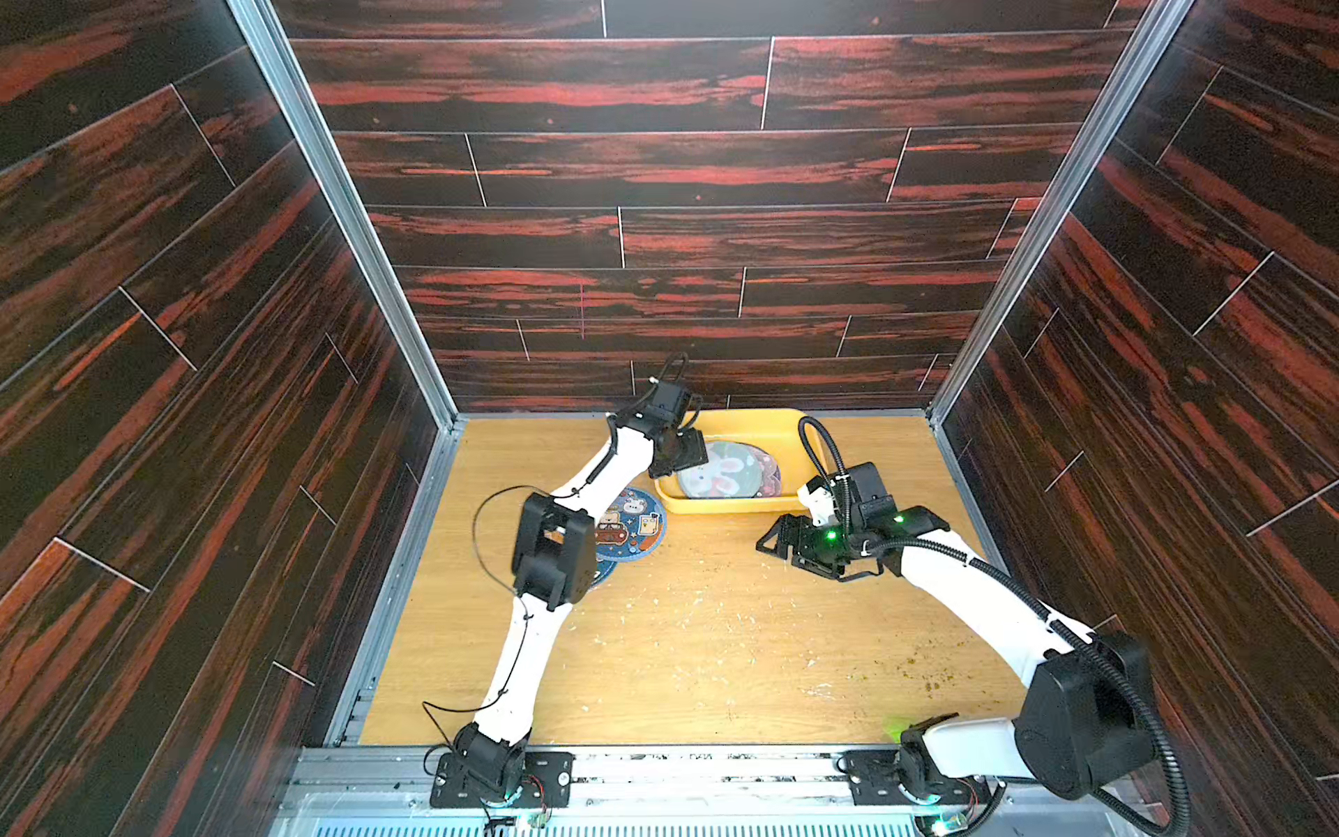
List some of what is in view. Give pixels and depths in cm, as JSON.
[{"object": "aluminium front rail", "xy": [323, 793], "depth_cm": 74.0}]
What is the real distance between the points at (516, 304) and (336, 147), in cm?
35.2
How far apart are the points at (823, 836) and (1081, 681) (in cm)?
46.9
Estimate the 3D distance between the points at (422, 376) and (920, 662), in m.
1.14
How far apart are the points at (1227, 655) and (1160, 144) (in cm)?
65.7
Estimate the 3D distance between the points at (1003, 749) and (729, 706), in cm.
39.3
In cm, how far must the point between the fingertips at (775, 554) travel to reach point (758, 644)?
16.7
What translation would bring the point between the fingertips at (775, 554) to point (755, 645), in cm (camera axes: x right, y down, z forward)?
-2.8, 16.2, 3.3
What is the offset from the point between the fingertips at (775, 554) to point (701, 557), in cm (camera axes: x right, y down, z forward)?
-11.2, 3.2, 14.4
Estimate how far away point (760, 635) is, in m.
0.89
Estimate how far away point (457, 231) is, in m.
0.90
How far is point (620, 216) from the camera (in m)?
0.87
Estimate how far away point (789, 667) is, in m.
0.86
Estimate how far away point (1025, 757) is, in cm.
46.9
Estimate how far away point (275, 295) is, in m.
0.72
